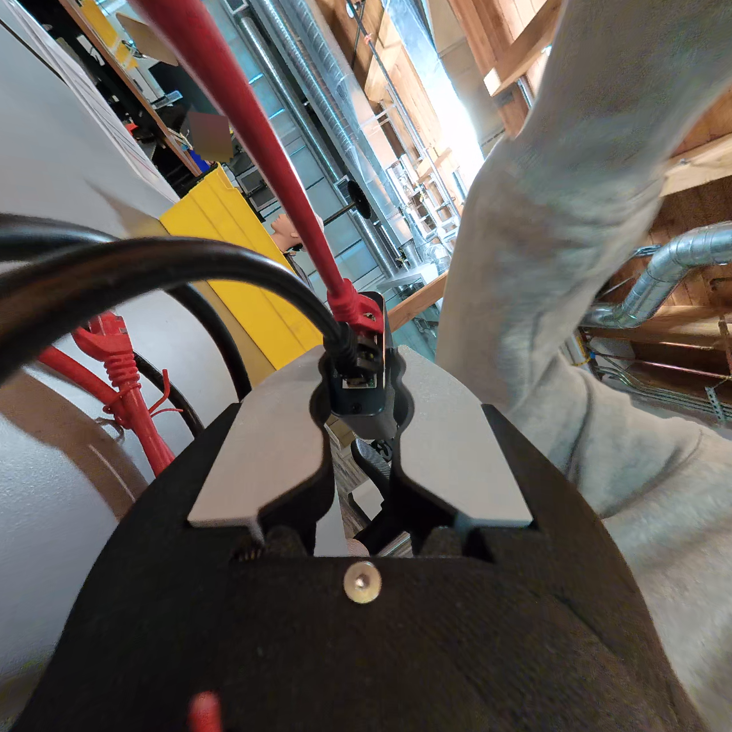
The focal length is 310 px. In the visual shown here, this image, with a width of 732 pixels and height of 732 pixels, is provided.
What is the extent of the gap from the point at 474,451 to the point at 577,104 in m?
0.145

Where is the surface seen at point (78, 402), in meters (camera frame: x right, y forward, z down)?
(-0.106, 0.117, 0.014)

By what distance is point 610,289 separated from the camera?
2.923 meters

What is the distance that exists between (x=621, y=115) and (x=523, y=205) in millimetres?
44

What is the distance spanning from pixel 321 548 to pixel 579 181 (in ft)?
0.846

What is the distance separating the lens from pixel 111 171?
1.134 ft

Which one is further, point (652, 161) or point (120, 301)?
point (652, 161)

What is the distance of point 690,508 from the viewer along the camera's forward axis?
277 mm

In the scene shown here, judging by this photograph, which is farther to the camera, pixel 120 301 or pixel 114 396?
pixel 114 396

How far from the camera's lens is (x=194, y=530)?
61 mm

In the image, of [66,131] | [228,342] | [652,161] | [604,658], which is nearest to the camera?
[604,658]

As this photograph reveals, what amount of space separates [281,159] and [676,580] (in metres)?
0.430

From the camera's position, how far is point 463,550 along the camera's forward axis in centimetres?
6.5

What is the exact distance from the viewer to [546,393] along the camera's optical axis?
0.299m

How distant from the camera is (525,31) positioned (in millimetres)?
2139

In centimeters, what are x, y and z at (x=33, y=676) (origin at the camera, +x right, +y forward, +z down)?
(-6.8, 6.4, 6.4)

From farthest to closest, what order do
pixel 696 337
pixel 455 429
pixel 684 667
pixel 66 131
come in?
pixel 696 337
pixel 66 131
pixel 684 667
pixel 455 429

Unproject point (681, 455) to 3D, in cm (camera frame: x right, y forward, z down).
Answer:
(30.0, 29.6, 8.6)

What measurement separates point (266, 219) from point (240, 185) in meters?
1.850

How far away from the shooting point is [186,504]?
6.6 centimetres

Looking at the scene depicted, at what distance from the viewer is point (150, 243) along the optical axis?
0.045 m

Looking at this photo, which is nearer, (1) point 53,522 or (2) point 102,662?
(2) point 102,662

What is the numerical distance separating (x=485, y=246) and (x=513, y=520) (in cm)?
16.6
